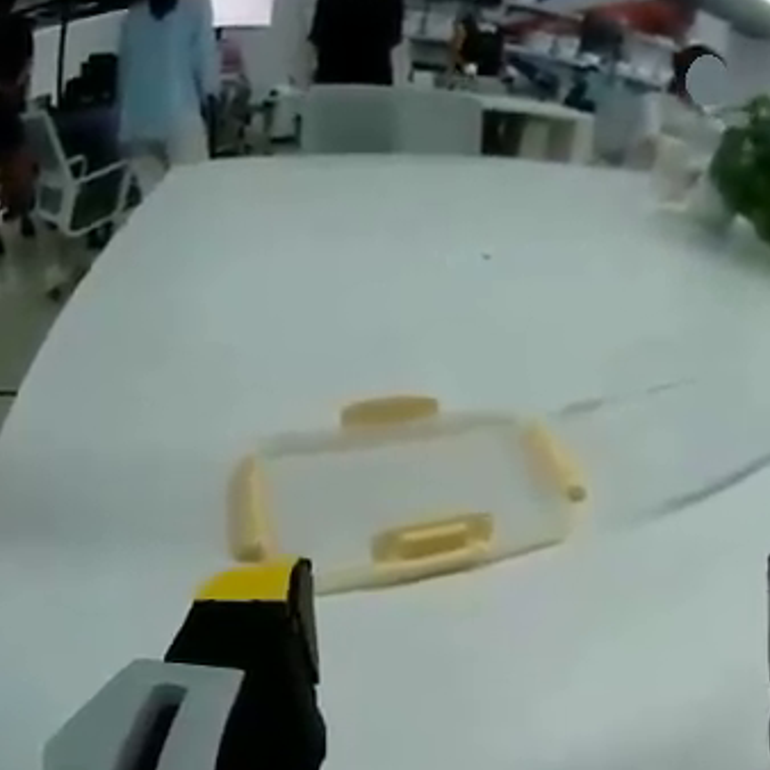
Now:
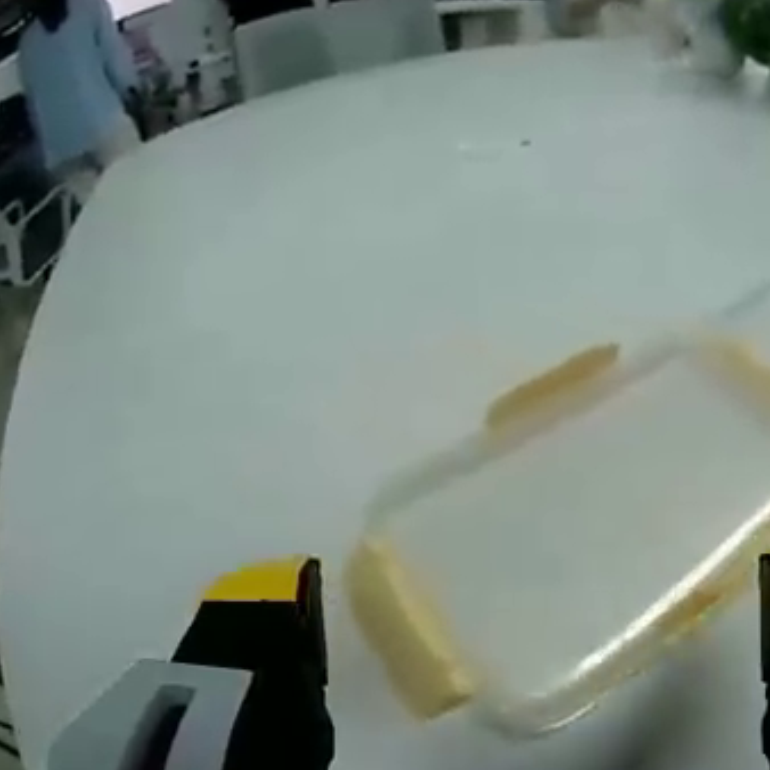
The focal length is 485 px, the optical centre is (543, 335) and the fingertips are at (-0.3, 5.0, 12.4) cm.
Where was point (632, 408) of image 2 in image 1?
[440, 449]
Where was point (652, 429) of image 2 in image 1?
[446, 464]
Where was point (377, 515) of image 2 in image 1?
[256, 454]
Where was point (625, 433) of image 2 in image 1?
[426, 461]
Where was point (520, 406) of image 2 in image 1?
[362, 422]
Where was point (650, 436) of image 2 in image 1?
[441, 467]
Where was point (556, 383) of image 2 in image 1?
[387, 414]
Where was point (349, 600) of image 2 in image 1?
[227, 487]
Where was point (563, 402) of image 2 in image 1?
[393, 430]
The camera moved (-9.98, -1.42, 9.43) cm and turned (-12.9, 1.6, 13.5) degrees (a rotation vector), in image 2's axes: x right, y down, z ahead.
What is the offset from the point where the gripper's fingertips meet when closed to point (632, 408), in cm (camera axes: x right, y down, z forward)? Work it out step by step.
Match in image 1: (440, 449)
Lens distortion: small
With the camera's turn undone = (440, 449) rotated by (12.9, -1.6, -13.5) degrees = (445, 361)
Disparity in x = 445 - 632 = -187 px
Pixels from centre = 445 - 543 = -98 px
Depth = (focal length * move right - pixels from centre * move ahead) / disparity = (485 * (-9.98) - (-98) * 9.43) / (-187) = (-4840.3 - (-924.14)) / (-187) = -3916.16 / (-187) = 20.9 cm
Right of the camera = (x - centre x) * depth / focal length = (632 - 543) * 20.9 / 485 = 3.8 cm
Down from the camera = (y - centre y) * depth / focal length = (408 - 335) * 20.9 / 485 = 3.1 cm
From the fingertips = (right, down, depth) - fingertips = (3.8, 3.1, 20.9) - (-0.3, 5.0, 12.4) = (4.1, -1.9, 8.5) cm
Between the fingers? no
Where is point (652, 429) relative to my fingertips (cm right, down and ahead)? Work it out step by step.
Match in image 1: (446, 464)
Lens distortion: small
With the camera's turn undone = (446, 464) rotated by (12.9, -1.6, -13.5) degrees = (455, 373)
Disparity in x = 455 - 652 = -197 px
Pixels from centre = 455 - 543 = -88 px
Depth = (focal length * move right - pixels from centre * move ahead) / disparity = (485 * (-9.98) - (-88) * 9.43) / (-197) = (-4840.3 - (-829.84)) / (-197) = -4010.46 / (-197) = 20.4 cm
Right of the camera ≈ 4.7 cm
Down from the camera ≈ 4.1 cm
From the fingertips = (right, down, depth) - fingertips = (4.7, 4.1, 20.4) - (-0.3, 5.0, 12.4) = (5.0, -0.9, 8.0) cm
Between the fingers? no
